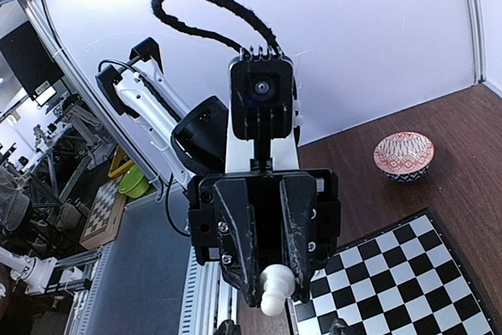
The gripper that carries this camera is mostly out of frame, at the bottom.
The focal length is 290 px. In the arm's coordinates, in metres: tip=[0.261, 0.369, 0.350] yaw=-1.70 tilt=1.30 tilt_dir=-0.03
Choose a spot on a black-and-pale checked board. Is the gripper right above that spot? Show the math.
Black-and-pale checked board: at (398, 285)
Where the gripper would land: below the image
Offset right in the image ~ 0.067 m
Offset up in the image ~ 0.153 m
Image right, in the arm's axes = (cos(yaw), sin(yaw)) = (cos(-1.70), sin(-1.70)) = (-0.129, -0.992)
Image up, in the arm's axes = (-sin(yaw), cos(yaw)) = (0.992, -0.129)
Move = offset right * image right + offset up * image up = 0.067 * (-0.129, -0.992) + 0.153 * (0.992, -0.129) = (0.143, -0.086) m
Target = tip + move = (0.261, 0.369) + (0.143, -0.086) = (0.404, 0.283) m
Distance to move = sqrt(0.143**2 + (-0.086)**2) = 0.167 m
Lined up (within 0.02 m)? 0.167 >= 0.02, so no
